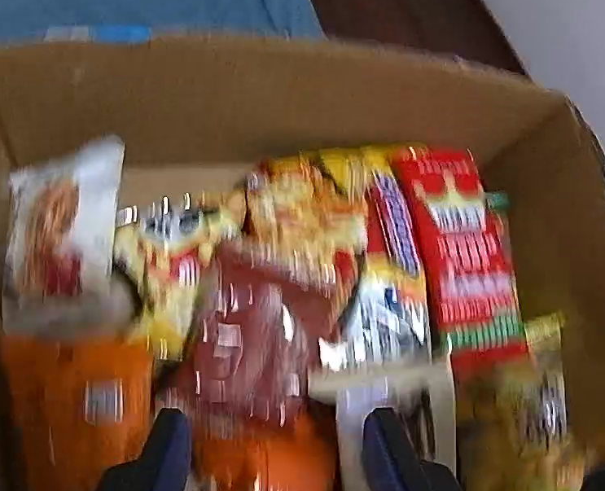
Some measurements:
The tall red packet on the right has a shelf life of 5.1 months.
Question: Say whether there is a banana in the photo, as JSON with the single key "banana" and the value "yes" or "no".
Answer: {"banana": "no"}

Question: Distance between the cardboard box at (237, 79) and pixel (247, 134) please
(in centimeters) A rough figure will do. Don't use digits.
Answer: Four centimetres

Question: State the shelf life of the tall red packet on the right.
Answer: 5.1 months

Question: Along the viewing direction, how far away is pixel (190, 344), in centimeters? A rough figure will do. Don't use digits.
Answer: Twenty centimetres

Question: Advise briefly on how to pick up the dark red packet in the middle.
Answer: Grip it gently to avoid crushing the contents.

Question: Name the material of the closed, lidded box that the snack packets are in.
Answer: It's cardboard, but the box is open.

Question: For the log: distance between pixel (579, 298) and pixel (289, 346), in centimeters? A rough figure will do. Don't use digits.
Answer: Sixteen centimetres

